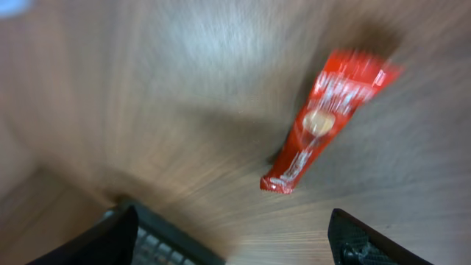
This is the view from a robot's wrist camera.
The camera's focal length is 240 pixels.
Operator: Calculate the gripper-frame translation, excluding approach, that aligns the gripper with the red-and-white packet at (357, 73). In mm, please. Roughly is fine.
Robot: Just 62 millimetres to the right and 48 millimetres up.
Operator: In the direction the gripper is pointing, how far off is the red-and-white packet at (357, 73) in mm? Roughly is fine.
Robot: 49 millimetres more.
